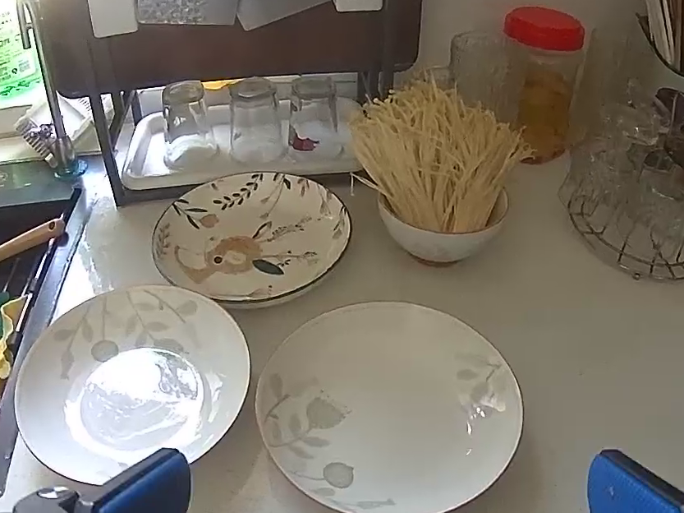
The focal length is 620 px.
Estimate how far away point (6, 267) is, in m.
0.600
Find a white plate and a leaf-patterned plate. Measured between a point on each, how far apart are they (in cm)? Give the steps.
White plate: pixel (389, 410), depth: about 45.0 cm
Leaf-patterned plate: pixel (261, 235), depth: about 57.4 cm
Difference across the image: about 19.0 cm
Depth difference = 57.4 - 45.0 = 12.4 cm
Straight-line distance = sqrt(difference across the image^2 + depth difference^2) = sqrt(19.0^2 + 12.4^2) = 22.7 cm
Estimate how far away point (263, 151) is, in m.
0.659
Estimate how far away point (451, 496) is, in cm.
38.6
